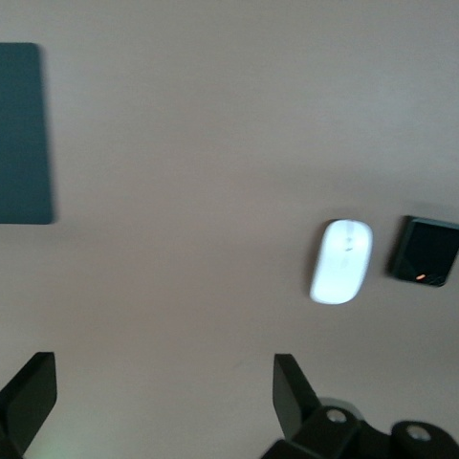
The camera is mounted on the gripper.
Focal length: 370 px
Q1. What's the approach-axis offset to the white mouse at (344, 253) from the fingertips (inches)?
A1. 11.2 in.

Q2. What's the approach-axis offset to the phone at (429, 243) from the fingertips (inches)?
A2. 11.8 in.

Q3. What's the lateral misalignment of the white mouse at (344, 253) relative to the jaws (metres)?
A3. Right: 0.200 m.

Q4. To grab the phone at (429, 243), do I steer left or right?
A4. Right.

